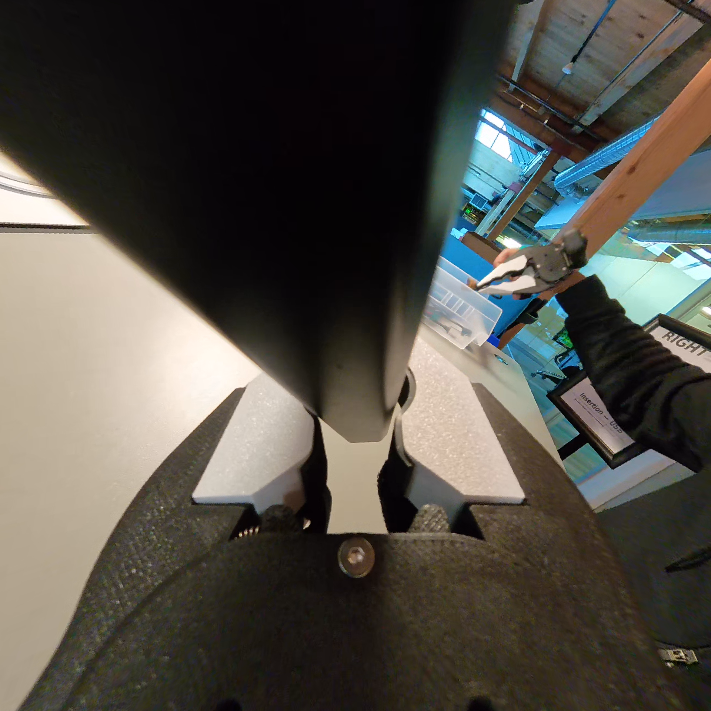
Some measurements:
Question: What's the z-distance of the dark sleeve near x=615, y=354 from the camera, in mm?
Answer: 555mm.

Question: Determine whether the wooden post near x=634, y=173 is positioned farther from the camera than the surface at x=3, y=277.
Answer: Yes.

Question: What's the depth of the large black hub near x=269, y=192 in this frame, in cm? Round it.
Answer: 3cm.

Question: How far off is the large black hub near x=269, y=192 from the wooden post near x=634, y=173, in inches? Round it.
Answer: 80in.

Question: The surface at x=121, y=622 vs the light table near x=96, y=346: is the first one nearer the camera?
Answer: Yes.

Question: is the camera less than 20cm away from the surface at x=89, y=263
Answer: No.

